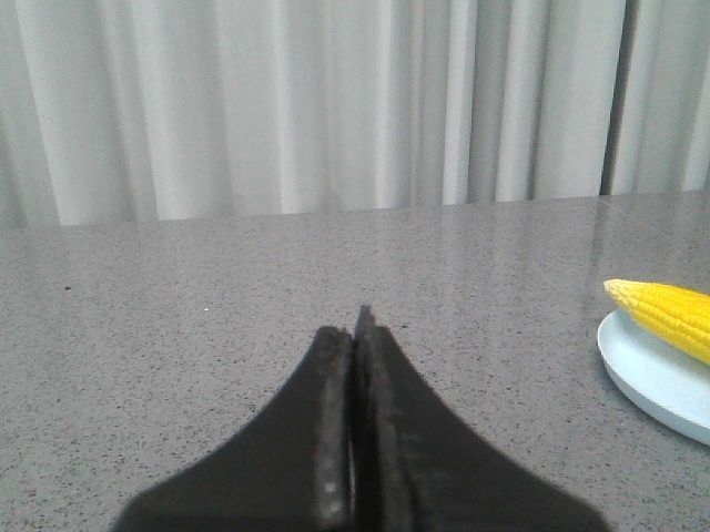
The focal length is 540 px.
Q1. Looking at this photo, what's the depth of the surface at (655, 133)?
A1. about 828 mm

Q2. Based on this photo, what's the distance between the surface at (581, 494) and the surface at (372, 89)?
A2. about 571 mm

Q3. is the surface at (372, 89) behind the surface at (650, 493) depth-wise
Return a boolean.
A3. true

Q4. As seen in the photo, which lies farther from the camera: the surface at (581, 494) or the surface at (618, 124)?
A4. the surface at (618, 124)

